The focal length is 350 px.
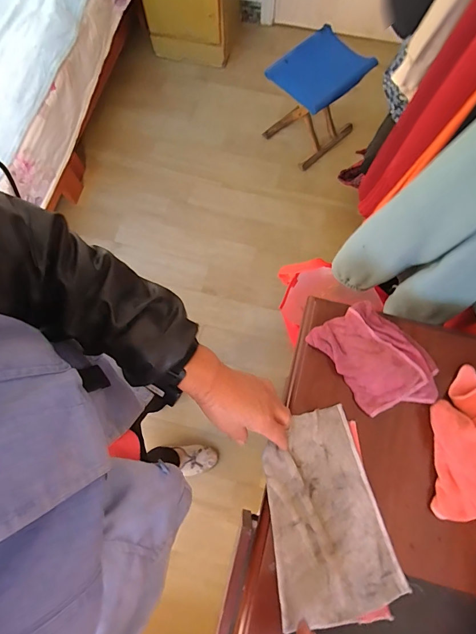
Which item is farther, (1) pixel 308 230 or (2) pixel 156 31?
(2) pixel 156 31

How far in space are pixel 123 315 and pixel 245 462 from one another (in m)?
0.990

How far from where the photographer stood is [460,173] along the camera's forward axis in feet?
1.252

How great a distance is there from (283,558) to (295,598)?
0.044 m

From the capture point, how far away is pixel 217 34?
1641 mm

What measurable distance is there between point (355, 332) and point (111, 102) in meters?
1.710

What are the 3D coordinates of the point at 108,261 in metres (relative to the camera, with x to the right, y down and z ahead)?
(-0.126, -0.053, 0.342)

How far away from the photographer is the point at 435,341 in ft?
1.723

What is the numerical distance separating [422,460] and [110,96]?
1.893 meters

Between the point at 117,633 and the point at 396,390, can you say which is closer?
the point at 117,633

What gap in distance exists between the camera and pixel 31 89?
112.2cm

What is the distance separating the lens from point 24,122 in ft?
3.685

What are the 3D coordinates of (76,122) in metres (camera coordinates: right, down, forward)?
(-0.583, -0.706, 1.281)

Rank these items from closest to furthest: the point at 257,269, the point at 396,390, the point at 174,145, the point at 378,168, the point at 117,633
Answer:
the point at 117,633
the point at 396,390
the point at 378,168
the point at 257,269
the point at 174,145

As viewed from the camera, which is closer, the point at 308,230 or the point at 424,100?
the point at 424,100

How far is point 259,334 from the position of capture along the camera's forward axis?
133.1 centimetres

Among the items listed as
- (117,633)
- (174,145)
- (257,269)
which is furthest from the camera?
(174,145)

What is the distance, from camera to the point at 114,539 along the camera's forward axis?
297mm

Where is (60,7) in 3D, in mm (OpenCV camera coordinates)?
(-637, -1111, 1270)

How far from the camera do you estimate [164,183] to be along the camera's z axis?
1562 mm

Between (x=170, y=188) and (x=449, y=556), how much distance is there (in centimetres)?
151.7

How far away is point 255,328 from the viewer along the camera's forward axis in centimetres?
132.7

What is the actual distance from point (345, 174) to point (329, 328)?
1.058 m
